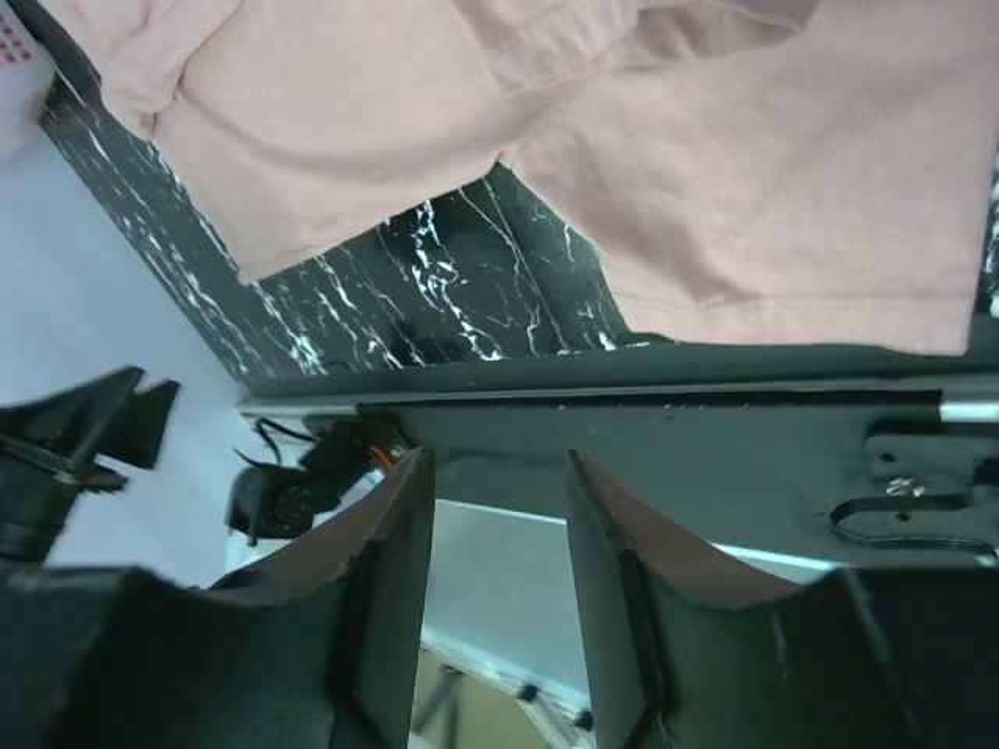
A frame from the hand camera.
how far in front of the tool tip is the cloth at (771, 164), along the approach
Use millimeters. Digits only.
148
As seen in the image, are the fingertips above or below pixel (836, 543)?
above
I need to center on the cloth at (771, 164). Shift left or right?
right
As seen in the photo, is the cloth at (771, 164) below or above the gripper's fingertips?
above
